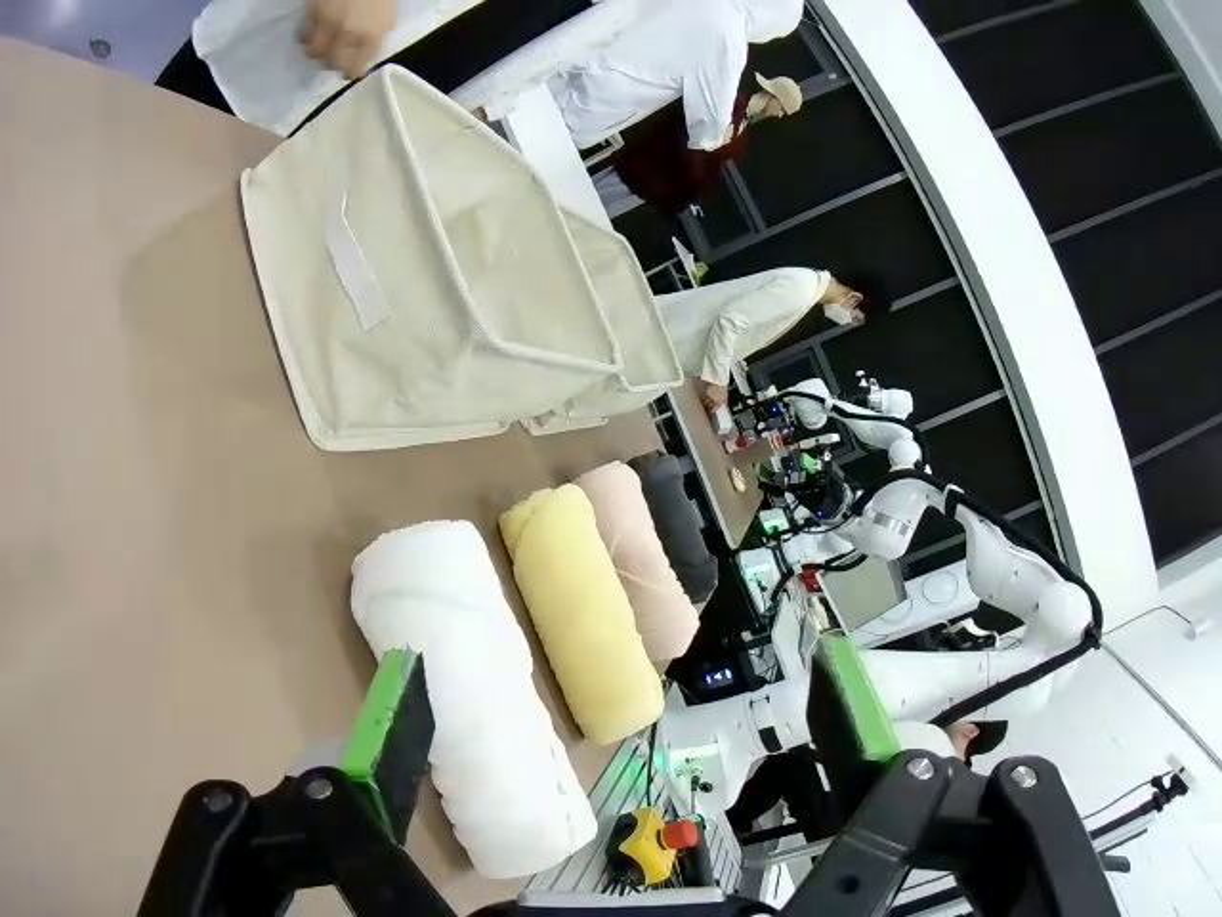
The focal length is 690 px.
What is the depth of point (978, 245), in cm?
415.7
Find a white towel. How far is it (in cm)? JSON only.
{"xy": [426, 583], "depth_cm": 35.2}
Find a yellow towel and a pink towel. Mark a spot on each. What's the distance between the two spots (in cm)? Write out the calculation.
Yellow towel: at (566, 577), depth ~ 54.0 cm
Pink towel: at (669, 619), depth ~ 71.8 cm
Offset in the image plane ~ 12.2 cm
Depth offset = 71.8 - 54.0 = 17.8 cm
Straight-line distance = sqrt(offset in the image plane**2 + depth offset**2) = sqrt(12.2**2 + 17.8**2) = 21.6 cm
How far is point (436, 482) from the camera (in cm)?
51.4
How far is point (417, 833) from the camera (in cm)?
34.3
